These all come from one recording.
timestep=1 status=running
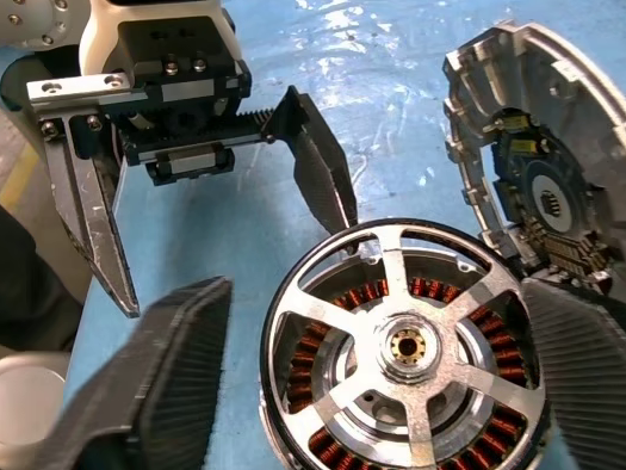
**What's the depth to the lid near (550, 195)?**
0.116 m.

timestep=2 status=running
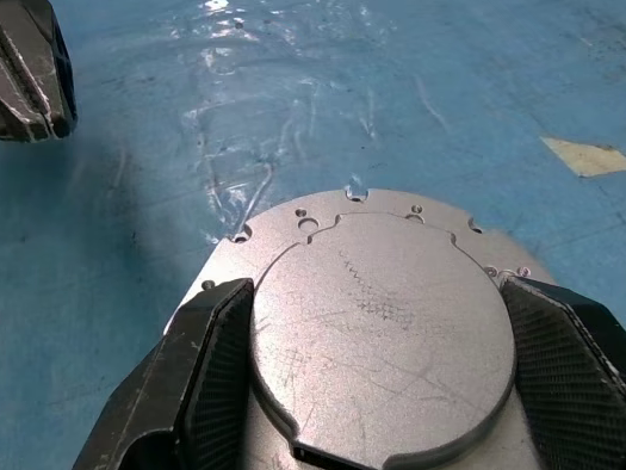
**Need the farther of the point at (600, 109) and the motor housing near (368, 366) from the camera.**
The point at (600, 109).

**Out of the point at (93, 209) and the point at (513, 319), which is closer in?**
The point at (513, 319).

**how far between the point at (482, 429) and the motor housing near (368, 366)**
0.023 m.

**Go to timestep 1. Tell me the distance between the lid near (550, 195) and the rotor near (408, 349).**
0.057 m.

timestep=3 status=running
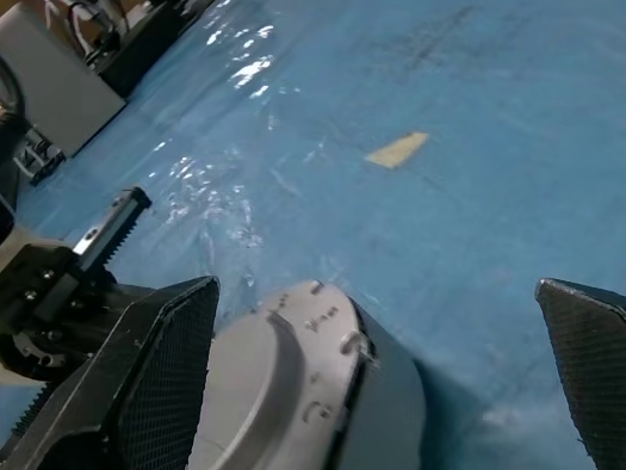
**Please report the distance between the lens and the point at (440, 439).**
0.130 m.

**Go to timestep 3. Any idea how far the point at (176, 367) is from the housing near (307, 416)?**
0.042 m.

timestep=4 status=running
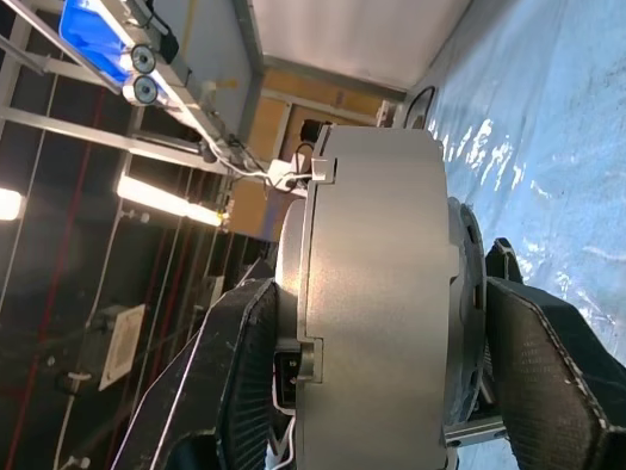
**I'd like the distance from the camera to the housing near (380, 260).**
0.088 m.

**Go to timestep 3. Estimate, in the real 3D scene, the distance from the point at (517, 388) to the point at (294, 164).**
0.194 m.

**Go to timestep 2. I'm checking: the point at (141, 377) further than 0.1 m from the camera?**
No.

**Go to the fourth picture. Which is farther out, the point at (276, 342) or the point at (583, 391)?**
The point at (276, 342).

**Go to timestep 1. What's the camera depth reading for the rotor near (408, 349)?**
0.136 m.

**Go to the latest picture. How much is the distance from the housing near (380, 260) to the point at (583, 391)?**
0.039 m.

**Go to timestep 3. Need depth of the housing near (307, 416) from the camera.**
0.107 m.

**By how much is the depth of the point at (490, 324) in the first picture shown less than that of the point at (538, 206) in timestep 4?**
0.216 m.

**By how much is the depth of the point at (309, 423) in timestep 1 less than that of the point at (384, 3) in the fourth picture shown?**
0.718 m.

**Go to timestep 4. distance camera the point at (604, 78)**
0.311 m.

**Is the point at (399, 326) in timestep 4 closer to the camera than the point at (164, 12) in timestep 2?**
Yes.

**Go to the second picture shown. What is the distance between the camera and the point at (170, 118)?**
0.228 m.

